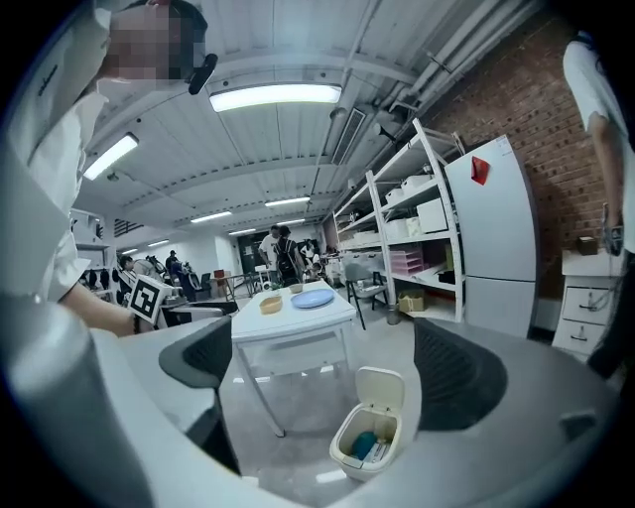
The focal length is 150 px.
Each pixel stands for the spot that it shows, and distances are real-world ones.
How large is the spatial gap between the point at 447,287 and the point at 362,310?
151.9 cm

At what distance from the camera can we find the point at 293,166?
2601 millimetres

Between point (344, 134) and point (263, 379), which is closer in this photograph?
point (263, 379)

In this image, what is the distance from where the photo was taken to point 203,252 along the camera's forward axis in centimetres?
490.2

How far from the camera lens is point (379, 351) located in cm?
124.0

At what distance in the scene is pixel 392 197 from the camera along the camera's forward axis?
5.341 feet

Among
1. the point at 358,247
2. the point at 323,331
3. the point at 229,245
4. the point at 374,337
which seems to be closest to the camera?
the point at 323,331

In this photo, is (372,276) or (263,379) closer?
(263,379)

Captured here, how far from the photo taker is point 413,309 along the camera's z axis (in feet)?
4.842

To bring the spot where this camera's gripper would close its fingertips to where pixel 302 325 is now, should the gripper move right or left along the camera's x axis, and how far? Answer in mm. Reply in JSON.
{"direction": "left", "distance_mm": 68}

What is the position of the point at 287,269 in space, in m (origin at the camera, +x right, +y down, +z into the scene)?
(-0.572, 0.358, 2.466)

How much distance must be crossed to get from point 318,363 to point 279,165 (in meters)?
2.968

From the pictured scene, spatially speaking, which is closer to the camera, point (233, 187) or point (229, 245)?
point (233, 187)

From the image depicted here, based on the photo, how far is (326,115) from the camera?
1.709 m

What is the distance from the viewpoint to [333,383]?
3.163 feet

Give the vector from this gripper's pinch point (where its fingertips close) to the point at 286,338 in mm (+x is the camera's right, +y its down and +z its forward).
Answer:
(-137, 319, 445)

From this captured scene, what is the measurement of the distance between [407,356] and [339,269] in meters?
3.355

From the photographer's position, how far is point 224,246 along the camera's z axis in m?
5.251

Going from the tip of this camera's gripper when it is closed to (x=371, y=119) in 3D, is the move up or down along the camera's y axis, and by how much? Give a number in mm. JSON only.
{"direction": "up", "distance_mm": 1733}

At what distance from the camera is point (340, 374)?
3.443 ft

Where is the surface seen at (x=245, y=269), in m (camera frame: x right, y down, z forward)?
(-2.895, 0.815, 5.348)

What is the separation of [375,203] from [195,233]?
633.6cm

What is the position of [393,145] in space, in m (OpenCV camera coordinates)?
(1.139, -1.626, 1.969)

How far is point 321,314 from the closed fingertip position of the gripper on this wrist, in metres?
0.581

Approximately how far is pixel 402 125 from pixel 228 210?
419.2 cm

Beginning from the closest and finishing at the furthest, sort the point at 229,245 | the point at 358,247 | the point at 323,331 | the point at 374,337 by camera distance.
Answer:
the point at 323,331
the point at 374,337
the point at 358,247
the point at 229,245

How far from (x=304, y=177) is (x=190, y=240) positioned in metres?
5.036
